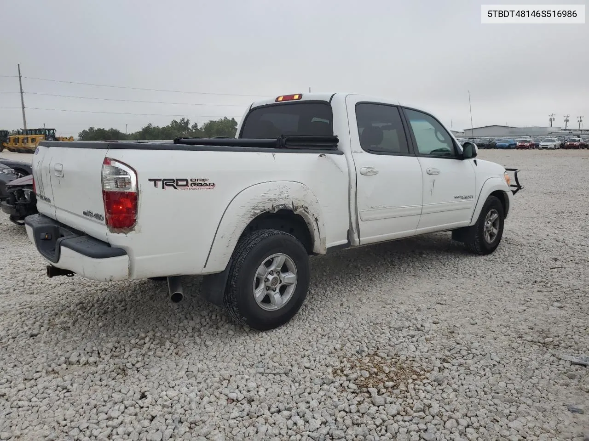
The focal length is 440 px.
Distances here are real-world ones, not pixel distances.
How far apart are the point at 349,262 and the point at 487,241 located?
1.96 meters

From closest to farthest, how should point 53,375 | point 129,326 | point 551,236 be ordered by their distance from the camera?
point 53,375
point 129,326
point 551,236

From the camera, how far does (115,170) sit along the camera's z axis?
2719 mm

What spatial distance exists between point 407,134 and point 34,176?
3.68 meters

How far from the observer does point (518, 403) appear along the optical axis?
2.67 meters

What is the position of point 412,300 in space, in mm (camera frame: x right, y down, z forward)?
(1159, 785, 4316)

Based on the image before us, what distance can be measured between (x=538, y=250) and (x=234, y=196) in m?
4.85

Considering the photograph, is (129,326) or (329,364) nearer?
(329,364)

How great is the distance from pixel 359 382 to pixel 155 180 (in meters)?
1.86

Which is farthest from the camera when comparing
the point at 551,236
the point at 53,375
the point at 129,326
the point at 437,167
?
the point at 551,236

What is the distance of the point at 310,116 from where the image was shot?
4414 millimetres

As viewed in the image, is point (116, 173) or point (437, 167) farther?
point (437, 167)

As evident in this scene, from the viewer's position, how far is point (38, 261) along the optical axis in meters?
5.63

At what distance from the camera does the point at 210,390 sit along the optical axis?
2.84 m

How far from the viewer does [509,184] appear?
633 cm

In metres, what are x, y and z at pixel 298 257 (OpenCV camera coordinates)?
(0.03, 0.30, 3.61)

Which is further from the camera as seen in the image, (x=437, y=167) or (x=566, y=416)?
(x=437, y=167)

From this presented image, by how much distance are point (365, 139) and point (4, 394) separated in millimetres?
3467

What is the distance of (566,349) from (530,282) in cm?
162

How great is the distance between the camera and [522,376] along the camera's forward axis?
9.70ft

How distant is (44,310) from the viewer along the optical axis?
4.02 meters

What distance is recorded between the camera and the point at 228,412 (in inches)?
104

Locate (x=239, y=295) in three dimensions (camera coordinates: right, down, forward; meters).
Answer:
(-0.40, 0.56, 3.27)
